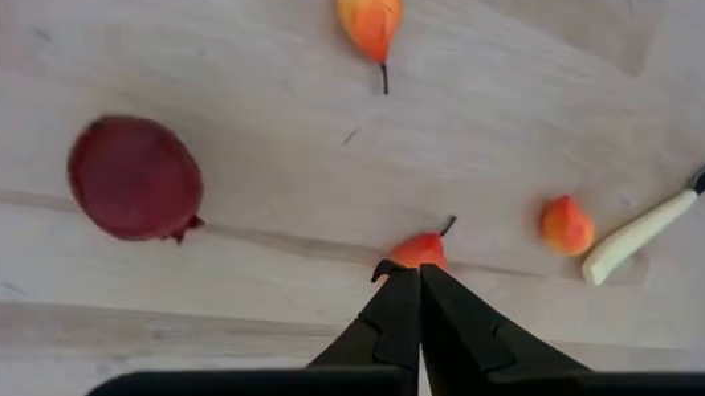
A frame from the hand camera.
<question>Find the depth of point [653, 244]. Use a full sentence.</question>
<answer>By my estimate, point [653, 244] is 12.2 inches from the camera.</answer>
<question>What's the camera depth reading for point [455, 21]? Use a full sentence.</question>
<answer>Along the camera's viewing axis, point [455, 21] is 8.6 inches out.</answer>
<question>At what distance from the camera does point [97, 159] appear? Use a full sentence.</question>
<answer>The camera is separated from point [97, 159] by 5.9 inches.</answer>
